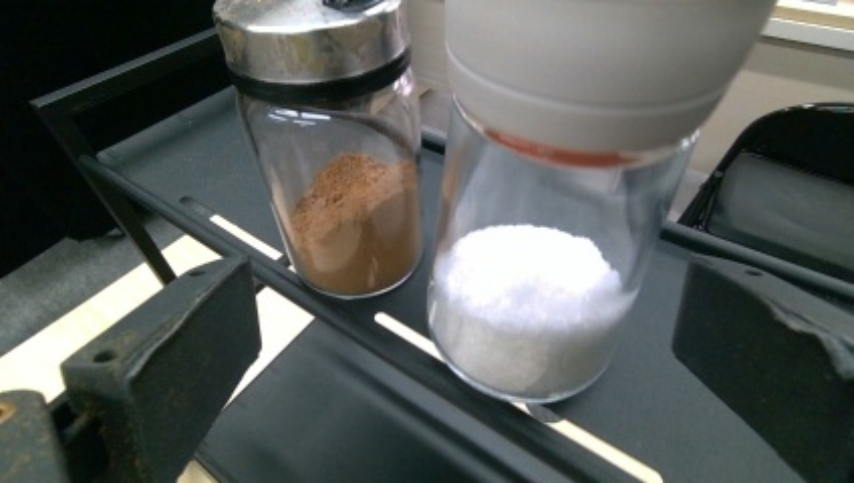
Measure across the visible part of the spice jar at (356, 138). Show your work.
Physical span ≈ 5.6 cm
Endpoints: (254, 153), (417, 130)
Apparent span = sqrt((417 - 254)^2 + (153 - 130)^2) = 165 px
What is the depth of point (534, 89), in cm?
8.4
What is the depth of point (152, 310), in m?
0.069
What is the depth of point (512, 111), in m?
0.089
